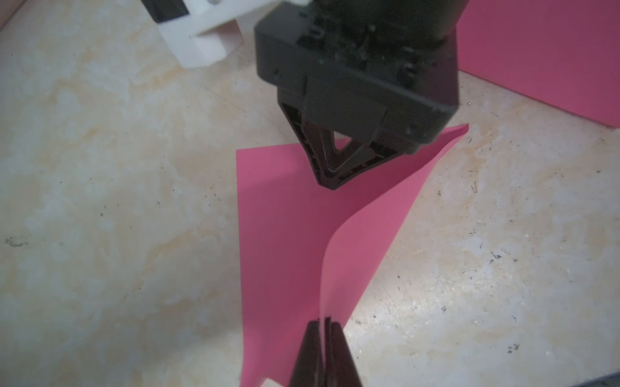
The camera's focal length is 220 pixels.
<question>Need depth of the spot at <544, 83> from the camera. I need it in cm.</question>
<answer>Its depth is about 14.8 cm.</answer>
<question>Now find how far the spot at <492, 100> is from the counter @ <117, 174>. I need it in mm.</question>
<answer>About 314 mm, straight-line.</answer>
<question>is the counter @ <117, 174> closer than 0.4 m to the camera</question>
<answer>yes</answer>
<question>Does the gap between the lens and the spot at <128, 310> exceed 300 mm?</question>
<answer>no</answer>
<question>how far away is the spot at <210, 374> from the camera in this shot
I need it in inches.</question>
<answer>The spot at <210, 374> sits about 6.9 in away.</answer>
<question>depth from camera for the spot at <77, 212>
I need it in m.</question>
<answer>0.195 m, roughly.</answer>
